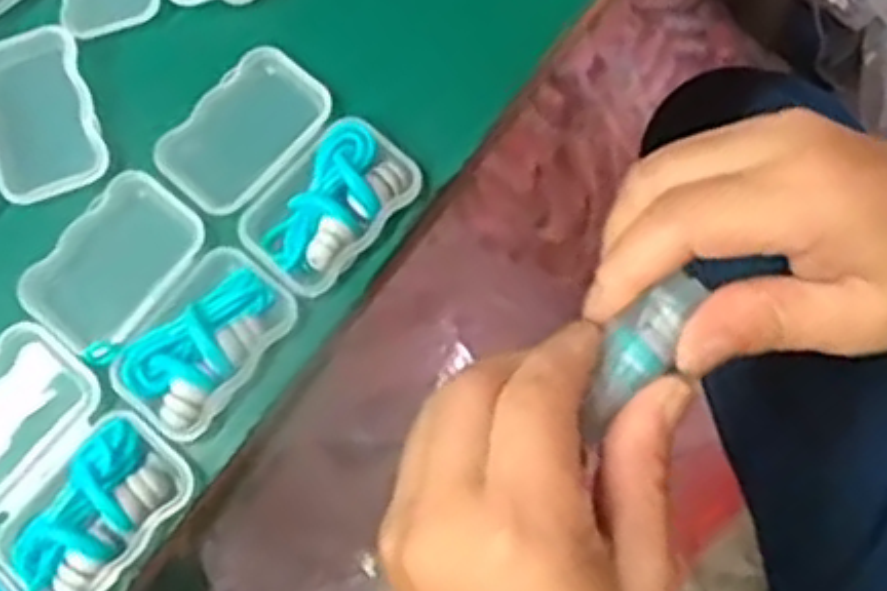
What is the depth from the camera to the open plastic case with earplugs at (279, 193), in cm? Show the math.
Edge pixels: (205, 95), (373, 243)
Real size across the line of sight ≈ 7.2 cm
Size in pixels = √((373 − 205)² + (243 − 95)²) = 224 px
Focal length ≈ 1150 px
Depth = focal length × real size ÷ size in pixels = 1150 × 7.2 ÷ 224 = 37.0 cm
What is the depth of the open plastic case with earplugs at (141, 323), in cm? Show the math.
Edge pixels: (67, 228), (247, 382)
Real size across the line of sight ≈ 7.3 cm
Size in pixels = √((247 − 67)² + (382 − 228)²) = 237 px
Depth = focal length × real size ÷ size in pixels = 1150 × 7.3 ÷ 237 = 35.4 cm
